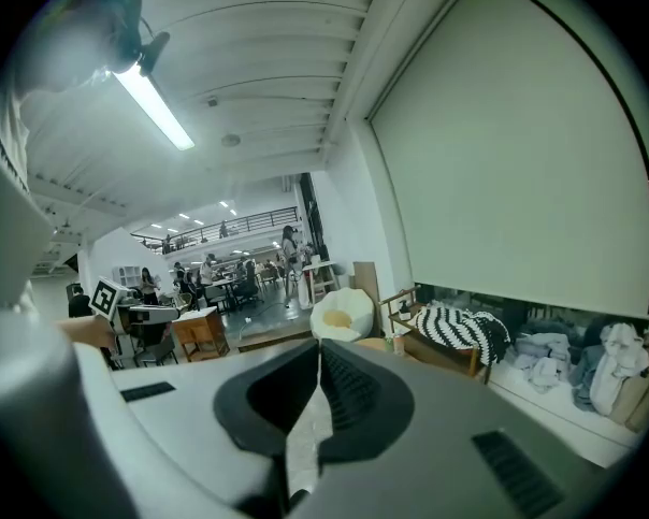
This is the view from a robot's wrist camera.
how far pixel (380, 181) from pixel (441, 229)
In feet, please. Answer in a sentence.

That's roughly 2.5ft.

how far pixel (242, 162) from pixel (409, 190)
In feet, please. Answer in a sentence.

That's roughly 8.2ft.

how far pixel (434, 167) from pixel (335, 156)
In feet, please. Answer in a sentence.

That's roughly 5.1ft.

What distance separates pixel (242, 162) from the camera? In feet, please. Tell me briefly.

Close to 7.4ft.

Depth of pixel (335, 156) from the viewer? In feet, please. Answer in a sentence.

That's 7.0ft.

